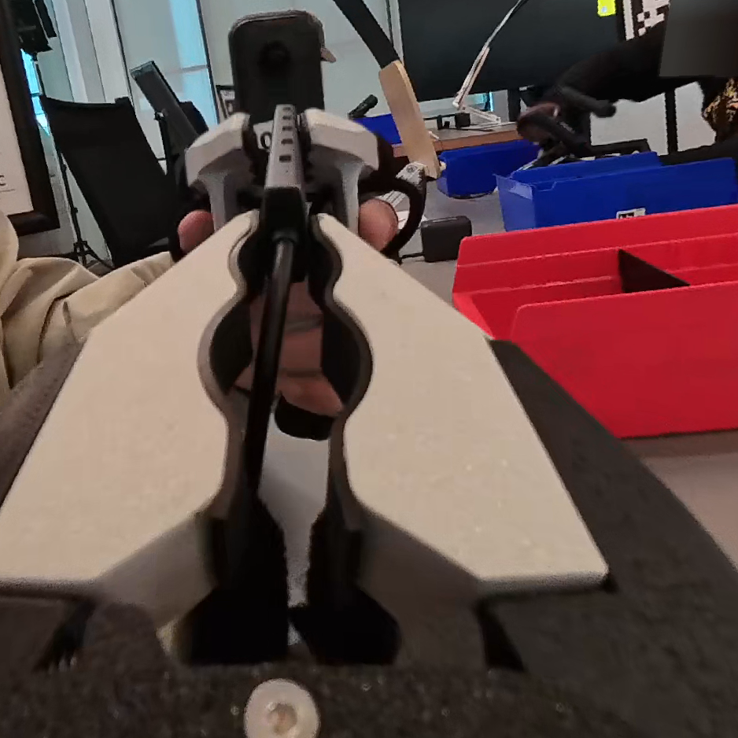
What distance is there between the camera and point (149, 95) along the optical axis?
1.81 metres

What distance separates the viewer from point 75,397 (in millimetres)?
82

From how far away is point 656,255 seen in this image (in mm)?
593

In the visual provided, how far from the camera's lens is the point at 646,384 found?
16.63 inches

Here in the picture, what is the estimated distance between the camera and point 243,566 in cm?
32.0

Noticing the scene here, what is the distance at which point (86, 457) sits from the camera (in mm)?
75

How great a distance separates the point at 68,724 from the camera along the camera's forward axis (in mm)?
51
